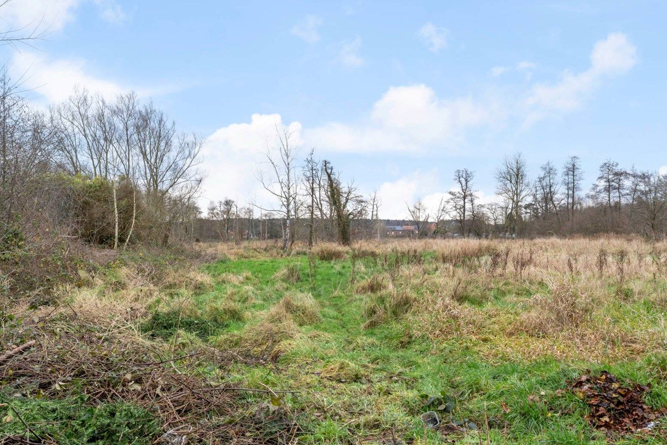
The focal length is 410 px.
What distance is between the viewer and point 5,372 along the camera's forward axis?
3.25m

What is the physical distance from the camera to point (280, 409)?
3.38 metres

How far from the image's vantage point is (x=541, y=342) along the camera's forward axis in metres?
4.81

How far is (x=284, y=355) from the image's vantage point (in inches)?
207

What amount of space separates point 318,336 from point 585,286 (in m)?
4.35

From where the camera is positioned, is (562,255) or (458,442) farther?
(562,255)

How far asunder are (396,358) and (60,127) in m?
17.5

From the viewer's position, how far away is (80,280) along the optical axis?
9317mm

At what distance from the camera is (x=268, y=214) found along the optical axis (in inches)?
886

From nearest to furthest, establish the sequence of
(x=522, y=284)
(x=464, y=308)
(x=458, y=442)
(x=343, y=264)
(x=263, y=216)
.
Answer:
(x=458, y=442)
(x=464, y=308)
(x=522, y=284)
(x=343, y=264)
(x=263, y=216)

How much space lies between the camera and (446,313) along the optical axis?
238 inches

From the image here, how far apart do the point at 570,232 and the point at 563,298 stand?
30.7m

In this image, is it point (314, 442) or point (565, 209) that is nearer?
point (314, 442)

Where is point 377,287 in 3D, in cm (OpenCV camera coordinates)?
(92, 134, 835)

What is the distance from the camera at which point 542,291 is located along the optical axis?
720cm

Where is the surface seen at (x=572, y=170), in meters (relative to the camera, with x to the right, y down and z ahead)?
(22.45, -4.87, 37.79)

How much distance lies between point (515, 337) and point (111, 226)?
670 inches

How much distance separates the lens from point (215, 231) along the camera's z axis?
38.1 meters

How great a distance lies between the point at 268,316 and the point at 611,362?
190 inches

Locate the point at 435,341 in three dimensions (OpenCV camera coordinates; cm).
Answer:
(140, 163, 552)

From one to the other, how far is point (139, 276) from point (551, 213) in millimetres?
37155

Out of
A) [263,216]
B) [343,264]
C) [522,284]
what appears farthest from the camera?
[263,216]

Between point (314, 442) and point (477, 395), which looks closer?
point (314, 442)
